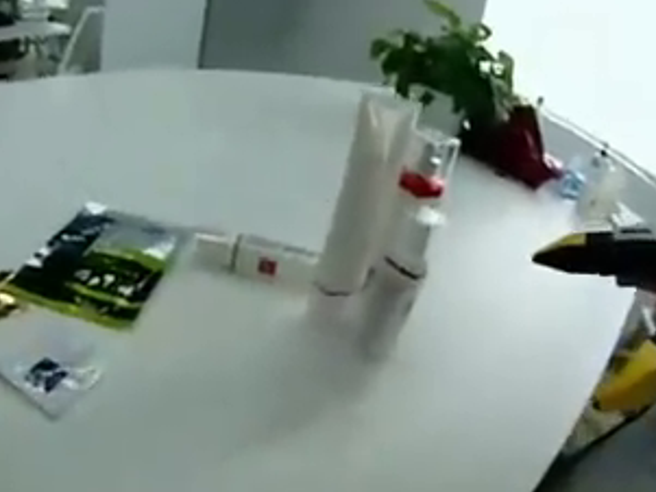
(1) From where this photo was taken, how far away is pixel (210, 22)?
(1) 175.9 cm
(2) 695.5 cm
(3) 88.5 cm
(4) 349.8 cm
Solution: 4
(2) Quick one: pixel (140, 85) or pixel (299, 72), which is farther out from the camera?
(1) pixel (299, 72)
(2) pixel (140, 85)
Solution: 1
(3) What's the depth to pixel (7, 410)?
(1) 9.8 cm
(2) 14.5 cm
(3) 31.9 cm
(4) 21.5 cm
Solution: 4
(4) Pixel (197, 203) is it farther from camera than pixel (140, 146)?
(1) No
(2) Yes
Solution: 1
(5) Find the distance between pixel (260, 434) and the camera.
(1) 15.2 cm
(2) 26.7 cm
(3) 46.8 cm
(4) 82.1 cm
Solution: 2
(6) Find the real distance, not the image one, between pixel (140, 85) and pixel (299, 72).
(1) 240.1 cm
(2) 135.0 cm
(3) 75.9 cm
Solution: 1
